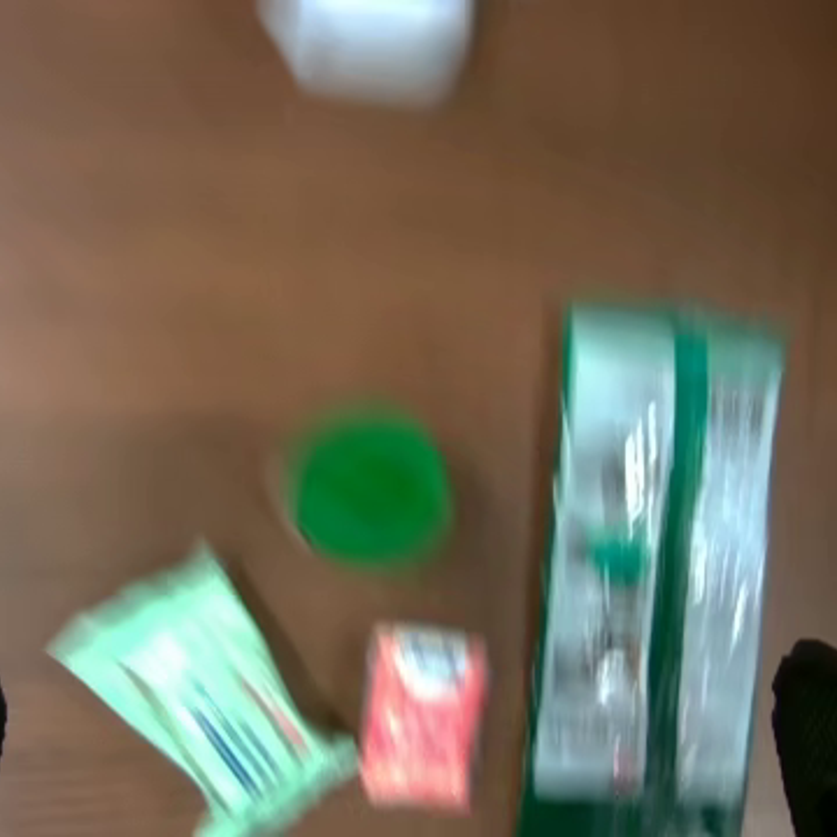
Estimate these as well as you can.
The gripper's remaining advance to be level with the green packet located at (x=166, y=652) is 0.18 meters.
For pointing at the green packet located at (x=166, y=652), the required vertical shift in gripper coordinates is down.
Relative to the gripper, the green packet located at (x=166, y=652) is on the left.
